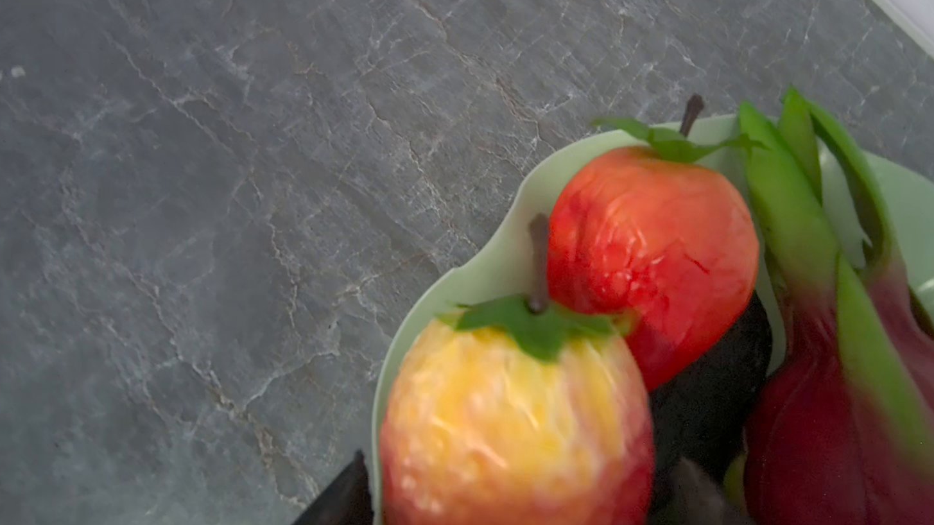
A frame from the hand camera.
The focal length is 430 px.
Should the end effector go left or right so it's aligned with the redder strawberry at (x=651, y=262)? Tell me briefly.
Right, as far as I can tell.
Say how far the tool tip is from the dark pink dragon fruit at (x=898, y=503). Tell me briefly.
8.4 cm away.
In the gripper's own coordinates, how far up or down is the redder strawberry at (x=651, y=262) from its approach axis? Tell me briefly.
3.8 cm up in the tool frame.
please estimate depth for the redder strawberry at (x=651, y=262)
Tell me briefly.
It's about 10.1 cm away.
